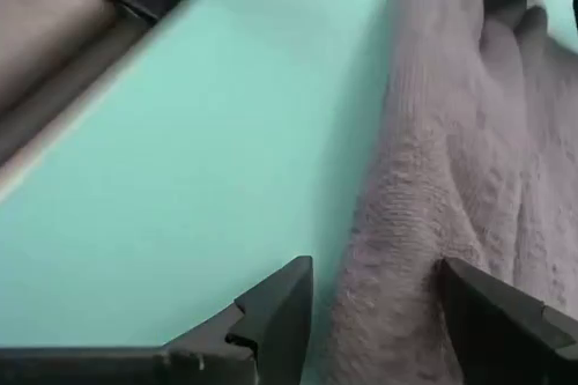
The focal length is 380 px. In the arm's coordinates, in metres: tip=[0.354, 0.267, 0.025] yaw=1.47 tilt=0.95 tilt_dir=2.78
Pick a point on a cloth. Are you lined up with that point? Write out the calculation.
Cloth: at (536, 179)
Going straight down, the gripper lands at: (375, 273)
Error right in the picture: about 0.083 m
Error up in the picture: about 0.056 m
Picture right, in the arm's axes = (cos(yaw), sin(yaw)) = (cos(1.47), sin(1.47)) = (0.101, 0.995)
Picture up, in the arm's axes = (-sin(yaw), cos(yaw)) = (-0.995, 0.101)
Move = error right * picture right + error up * picture up = 0.083 * (0.101, 0.995) + 0.056 * (-0.995, 0.101) = (-0.047, 0.088) m
Goal = tip + move = (0.354, 0.267) + (-0.047, 0.088) = (0.307, 0.355) m
Length of the move = sqrt((-0.047)^2 + 0.088^2) = 0.100 m
Lined up (within 0.02 m)? 0.100 >= 0.02, so no
